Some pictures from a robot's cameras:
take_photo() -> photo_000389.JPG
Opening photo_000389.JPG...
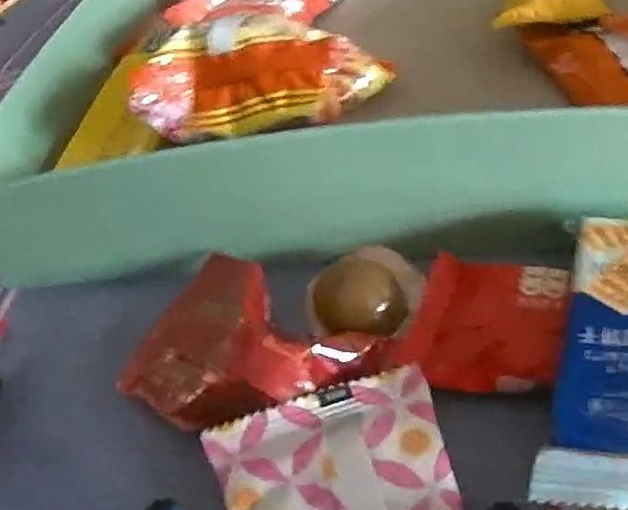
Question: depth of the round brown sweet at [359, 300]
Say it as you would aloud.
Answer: twenty centimetres

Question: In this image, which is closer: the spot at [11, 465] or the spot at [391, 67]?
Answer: the spot at [11, 465]

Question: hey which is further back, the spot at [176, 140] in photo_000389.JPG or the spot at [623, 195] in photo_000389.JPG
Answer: the spot at [176, 140] in photo_000389.JPG

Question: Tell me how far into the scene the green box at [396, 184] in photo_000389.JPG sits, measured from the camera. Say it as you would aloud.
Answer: twenty centimetres

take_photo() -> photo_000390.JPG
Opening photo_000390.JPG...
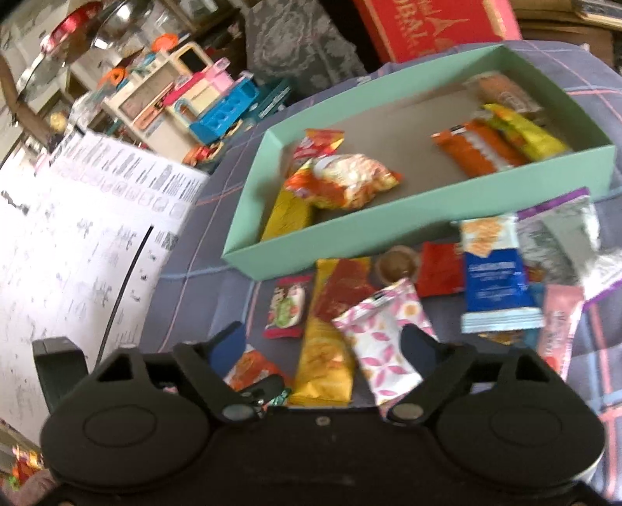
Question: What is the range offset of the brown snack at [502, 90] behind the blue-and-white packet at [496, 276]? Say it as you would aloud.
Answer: eight centimetres

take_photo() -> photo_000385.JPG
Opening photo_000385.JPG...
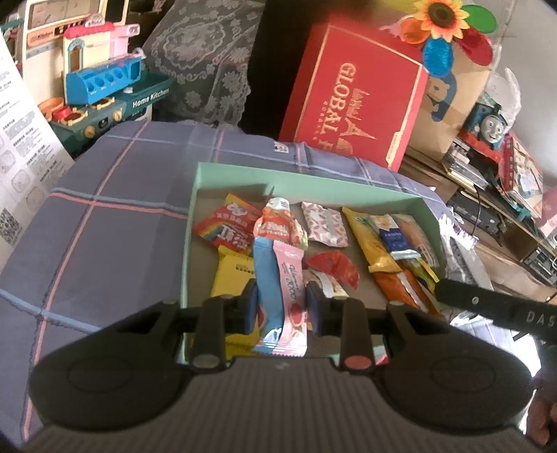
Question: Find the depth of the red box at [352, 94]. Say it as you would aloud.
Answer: fifty-eight centimetres

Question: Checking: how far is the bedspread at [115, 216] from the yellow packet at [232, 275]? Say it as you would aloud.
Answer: eighteen centimetres

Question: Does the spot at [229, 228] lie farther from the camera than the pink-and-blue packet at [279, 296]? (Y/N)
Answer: Y

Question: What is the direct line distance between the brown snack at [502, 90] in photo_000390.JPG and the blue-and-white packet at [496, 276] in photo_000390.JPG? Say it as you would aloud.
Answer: twenty-three centimetres

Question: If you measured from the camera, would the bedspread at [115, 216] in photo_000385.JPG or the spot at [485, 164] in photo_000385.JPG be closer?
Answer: the bedspread at [115, 216] in photo_000385.JPG

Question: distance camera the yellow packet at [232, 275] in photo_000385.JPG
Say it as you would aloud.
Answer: twenty-four centimetres

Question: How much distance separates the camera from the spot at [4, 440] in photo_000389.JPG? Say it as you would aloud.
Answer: twenty-two centimetres

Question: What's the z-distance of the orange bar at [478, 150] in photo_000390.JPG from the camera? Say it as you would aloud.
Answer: twenty-three centimetres

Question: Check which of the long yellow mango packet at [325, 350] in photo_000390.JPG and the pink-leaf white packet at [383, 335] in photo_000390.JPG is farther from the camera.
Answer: the long yellow mango packet

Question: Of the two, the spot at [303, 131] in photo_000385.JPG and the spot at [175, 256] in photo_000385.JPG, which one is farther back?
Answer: the spot at [303, 131] in photo_000385.JPG

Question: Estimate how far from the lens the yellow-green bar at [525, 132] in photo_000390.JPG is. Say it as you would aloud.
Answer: eighteen centimetres

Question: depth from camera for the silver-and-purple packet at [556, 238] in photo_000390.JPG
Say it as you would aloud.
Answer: sixteen centimetres

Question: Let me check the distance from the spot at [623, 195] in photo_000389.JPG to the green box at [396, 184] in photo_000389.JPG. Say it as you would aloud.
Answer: seven centimetres

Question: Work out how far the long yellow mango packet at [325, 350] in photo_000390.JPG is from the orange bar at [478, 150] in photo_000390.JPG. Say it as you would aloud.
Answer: twenty-two centimetres

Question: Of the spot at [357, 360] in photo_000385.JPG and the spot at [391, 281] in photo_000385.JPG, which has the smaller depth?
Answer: the spot at [357, 360] in photo_000385.JPG

